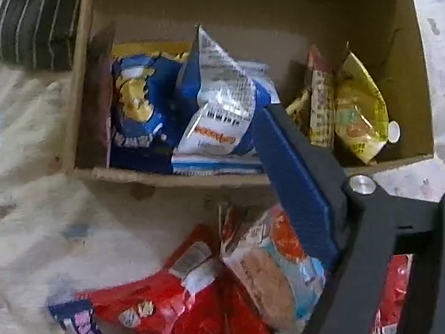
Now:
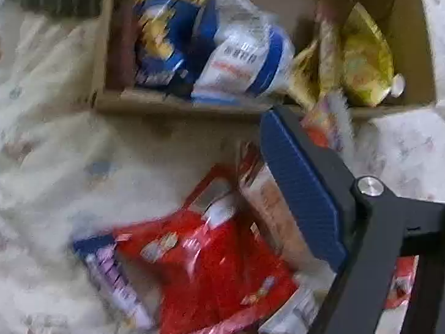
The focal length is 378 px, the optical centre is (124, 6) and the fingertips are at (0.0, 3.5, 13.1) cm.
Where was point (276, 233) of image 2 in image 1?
[257, 301]
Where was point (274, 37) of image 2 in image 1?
[260, 95]
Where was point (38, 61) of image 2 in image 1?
[14, 118]
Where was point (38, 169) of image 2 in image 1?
[15, 232]
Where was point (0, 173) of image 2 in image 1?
out of view
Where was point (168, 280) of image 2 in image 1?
out of view
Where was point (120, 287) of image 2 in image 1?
out of view
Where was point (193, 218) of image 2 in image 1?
[173, 283]
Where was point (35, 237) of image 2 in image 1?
[14, 298]
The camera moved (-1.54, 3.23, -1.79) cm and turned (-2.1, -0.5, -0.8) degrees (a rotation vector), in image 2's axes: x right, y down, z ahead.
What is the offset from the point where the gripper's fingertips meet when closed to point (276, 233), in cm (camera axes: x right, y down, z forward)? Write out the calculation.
Match in image 1: (257, 301)
Lens distortion: too large to triangulate
Depth ≈ 19.5 cm
Right of the camera ≈ 9.7 cm
Down from the camera ≈ 14.5 cm
Offset = (right, down, depth) − fingertips = (9.7, 14.5, 19.5) − (0.0, 3.5, 13.1) = (9.7, 11.0, 6.4) cm
Between the fingers? no
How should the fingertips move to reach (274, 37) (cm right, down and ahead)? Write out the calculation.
Match in image 1: (260, 95)
Lens distortion: too large to triangulate
Depth ≈ 26.6 cm
Right of the camera ≈ 11.2 cm
Down from the camera ≈ 2.3 cm
Offset = (right, down, depth) − fingertips = (11.2, 2.3, 26.6) − (0.0, 3.5, 13.1) = (11.2, -1.2, 13.5) cm
Between the fingers? no
